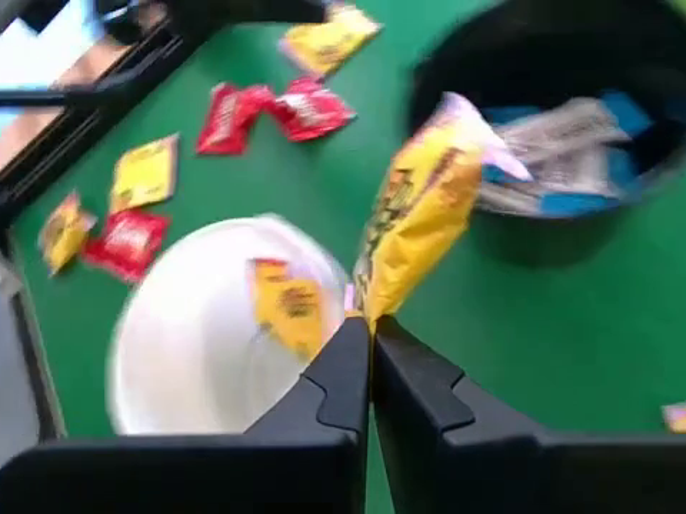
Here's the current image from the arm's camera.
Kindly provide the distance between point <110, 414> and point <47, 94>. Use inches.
14.3 inches
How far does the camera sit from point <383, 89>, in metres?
0.424 metres
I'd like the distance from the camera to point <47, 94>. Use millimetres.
511 millimetres
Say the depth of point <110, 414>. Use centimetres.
40.3 centimetres
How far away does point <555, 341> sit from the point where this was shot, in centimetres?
29.8 centimetres
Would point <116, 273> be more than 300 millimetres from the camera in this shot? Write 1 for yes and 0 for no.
1
